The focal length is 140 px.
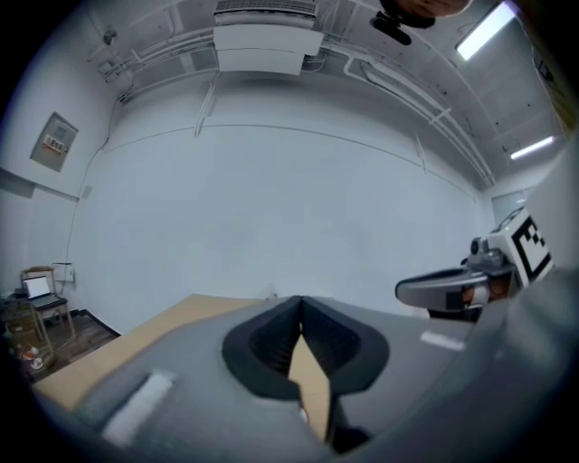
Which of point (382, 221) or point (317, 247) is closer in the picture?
point (317, 247)

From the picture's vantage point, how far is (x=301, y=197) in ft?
3.014

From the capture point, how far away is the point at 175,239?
0.750 metres

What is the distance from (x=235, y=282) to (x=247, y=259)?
0.165m

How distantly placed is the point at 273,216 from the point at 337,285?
25.41 inches

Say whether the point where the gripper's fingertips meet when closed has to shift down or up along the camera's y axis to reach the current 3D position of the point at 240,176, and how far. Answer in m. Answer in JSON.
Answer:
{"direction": "up", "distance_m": 0.425}

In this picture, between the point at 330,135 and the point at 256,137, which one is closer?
the point at 256,137

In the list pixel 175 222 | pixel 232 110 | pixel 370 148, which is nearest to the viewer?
pixel 175 222

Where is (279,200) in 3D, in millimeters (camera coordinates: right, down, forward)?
(-87, -204, 892)

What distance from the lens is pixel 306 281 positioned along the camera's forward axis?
86.1 cm

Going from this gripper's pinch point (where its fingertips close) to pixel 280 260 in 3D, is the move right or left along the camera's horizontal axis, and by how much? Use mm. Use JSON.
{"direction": "left", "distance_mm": 85}

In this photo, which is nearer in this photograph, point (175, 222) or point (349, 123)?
point (175, 222)

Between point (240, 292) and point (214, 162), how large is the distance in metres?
0.916

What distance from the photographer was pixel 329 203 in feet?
3.110

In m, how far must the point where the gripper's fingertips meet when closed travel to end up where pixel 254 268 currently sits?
0.774

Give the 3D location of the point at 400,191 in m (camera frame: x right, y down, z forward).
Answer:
(1.051, -0.386, 1.097)

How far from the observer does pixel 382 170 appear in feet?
3.549

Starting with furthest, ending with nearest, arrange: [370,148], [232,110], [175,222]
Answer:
[370,148]
[232,110]
[175,222]

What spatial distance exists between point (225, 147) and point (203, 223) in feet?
1.922

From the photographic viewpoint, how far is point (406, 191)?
1.115 metres

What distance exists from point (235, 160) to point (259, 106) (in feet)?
2.086

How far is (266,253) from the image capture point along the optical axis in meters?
0.843

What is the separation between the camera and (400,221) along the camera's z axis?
105.5cm

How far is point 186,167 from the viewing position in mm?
804

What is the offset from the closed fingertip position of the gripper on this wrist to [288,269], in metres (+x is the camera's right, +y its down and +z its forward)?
(-0.034, 0.192, 0.744)

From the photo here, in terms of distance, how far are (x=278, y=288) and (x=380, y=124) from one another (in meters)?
2.002

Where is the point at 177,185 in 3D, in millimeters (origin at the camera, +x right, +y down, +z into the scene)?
(-817, -323, 782)
